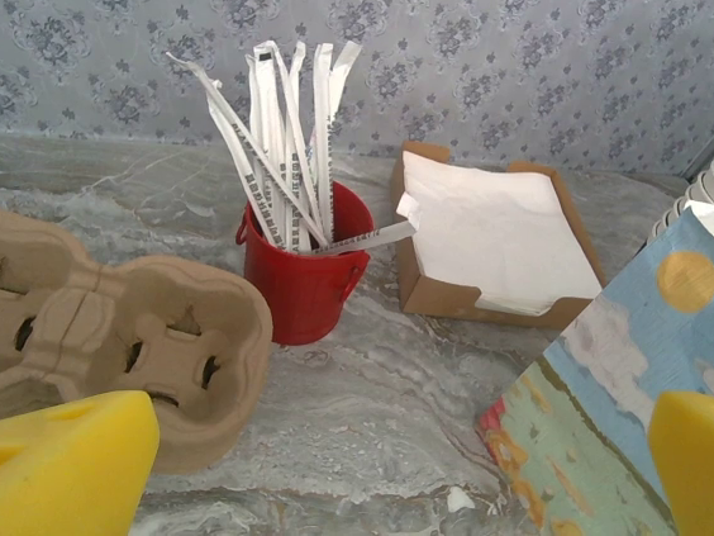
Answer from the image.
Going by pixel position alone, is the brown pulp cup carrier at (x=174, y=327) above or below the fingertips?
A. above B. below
A
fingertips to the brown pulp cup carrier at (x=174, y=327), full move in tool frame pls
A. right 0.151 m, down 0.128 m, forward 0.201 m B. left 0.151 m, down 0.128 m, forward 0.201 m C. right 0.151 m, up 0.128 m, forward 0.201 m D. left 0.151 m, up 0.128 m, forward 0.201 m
B
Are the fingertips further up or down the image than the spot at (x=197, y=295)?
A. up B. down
B
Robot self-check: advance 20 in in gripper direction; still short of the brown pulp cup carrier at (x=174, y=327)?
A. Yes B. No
B
